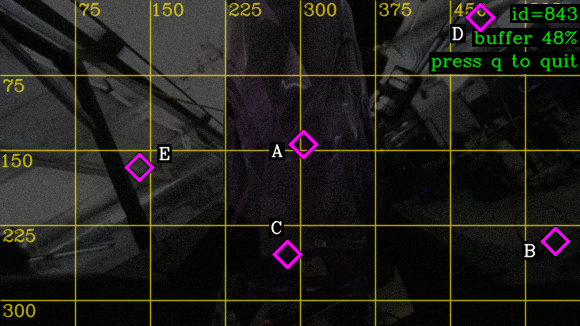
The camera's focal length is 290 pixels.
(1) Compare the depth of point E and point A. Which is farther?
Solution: point E
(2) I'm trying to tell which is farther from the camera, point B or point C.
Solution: point B
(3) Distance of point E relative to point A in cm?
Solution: 426.2
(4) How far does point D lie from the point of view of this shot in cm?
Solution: 406.7
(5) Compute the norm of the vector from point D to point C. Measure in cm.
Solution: 526.8
